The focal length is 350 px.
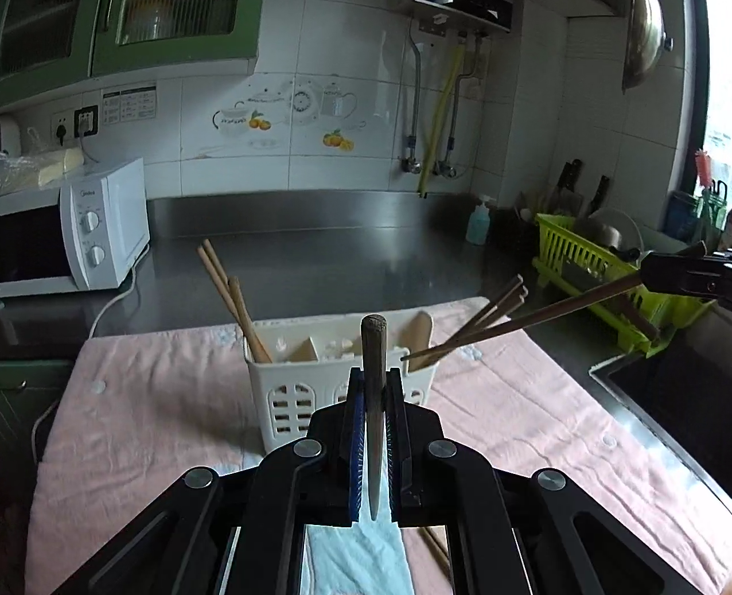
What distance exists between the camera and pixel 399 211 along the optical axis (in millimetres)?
1171

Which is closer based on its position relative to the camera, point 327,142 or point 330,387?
point 330,387

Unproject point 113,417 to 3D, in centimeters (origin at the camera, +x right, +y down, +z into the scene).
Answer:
(-33.1, 15.9, 35.7)

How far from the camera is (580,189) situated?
0.997 metres

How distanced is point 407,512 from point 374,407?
0.170 ft

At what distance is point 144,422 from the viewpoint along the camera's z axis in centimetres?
36.4

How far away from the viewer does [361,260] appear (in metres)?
0.901

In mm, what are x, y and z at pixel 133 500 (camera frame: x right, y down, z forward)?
(-248, 216, 268)

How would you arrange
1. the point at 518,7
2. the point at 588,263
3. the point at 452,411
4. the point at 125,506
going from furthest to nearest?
the point at 518,7
the point at 588,263
the point at 452,411
the point at 125,506

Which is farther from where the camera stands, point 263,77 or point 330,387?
point 263,77

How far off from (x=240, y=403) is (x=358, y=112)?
907 mm

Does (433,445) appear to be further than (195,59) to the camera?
No

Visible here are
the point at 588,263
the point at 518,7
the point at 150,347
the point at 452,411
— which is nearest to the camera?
the point at 452,411

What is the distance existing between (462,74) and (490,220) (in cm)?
51.4

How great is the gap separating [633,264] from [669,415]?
1.056 feet

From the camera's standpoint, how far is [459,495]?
2.56 inches

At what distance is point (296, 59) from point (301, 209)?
0.468 meters

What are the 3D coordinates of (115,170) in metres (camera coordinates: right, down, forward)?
(-0.557, -0.276, 0.601)

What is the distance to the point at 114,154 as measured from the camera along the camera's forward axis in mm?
779

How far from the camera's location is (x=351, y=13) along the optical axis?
2.639 ft

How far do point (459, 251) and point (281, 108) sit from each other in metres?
0.687

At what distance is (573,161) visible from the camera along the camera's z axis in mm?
996

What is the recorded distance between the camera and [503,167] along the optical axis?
3.470ft
